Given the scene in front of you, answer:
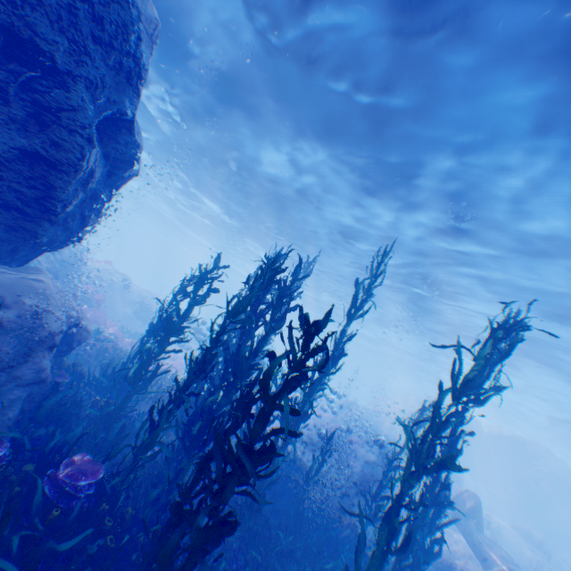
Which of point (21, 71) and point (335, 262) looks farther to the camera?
point (335, 262)

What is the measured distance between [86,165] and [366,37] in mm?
7617

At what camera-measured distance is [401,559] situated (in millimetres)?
6160

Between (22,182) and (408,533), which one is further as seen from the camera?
(22,182)

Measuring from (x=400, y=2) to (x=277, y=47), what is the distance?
400 cm

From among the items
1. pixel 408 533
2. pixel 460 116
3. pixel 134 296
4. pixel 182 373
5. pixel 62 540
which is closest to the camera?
pixel 62 540

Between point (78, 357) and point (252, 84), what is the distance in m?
12.4

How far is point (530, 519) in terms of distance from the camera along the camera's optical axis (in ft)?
83.8

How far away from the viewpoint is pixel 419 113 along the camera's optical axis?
8422mm

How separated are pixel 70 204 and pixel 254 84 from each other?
7992mm

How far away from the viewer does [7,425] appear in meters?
5.59

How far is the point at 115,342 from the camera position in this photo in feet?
42.4

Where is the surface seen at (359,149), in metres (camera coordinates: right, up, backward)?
(2.81, 5.20, -10.91)

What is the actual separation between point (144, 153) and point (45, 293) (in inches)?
847

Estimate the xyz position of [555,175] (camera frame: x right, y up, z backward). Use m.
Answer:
(7.48, 3.06, -7.92)

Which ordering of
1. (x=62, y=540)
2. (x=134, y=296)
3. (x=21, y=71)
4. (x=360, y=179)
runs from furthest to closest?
(x=134, y=296), (x=360, y=179), (x=21, y=71), (x=62, y=540)

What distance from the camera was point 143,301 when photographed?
26297mm

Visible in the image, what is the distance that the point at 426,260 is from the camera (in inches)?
606

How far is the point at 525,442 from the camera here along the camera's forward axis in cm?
2789

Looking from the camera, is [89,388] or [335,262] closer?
[89,388]

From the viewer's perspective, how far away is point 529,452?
2756 cm

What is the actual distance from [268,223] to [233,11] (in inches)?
576

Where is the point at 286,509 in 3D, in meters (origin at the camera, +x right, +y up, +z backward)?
(0.04, -6.72, -8.55)
